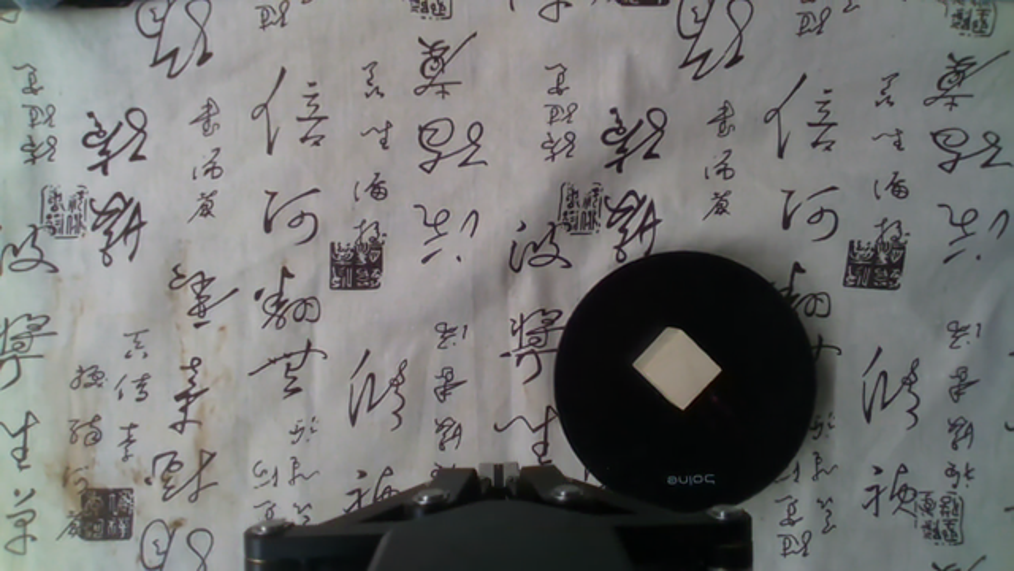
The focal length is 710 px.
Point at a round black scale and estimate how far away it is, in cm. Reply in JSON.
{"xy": [634, 436], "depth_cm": 40.6}
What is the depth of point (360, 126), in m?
0.425
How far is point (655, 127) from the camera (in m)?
0.419
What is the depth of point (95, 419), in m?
0.420
